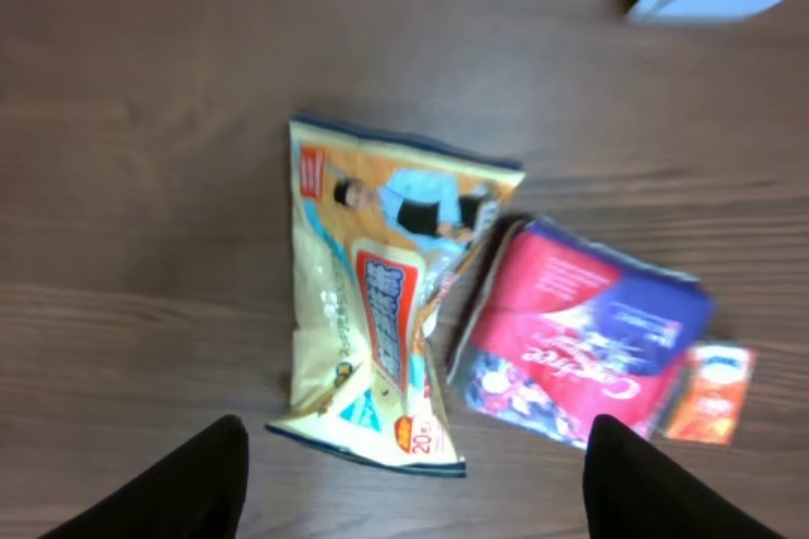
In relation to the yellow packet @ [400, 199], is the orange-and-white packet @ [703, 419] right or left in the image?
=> Right.
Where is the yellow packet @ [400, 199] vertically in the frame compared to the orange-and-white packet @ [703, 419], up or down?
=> Up.
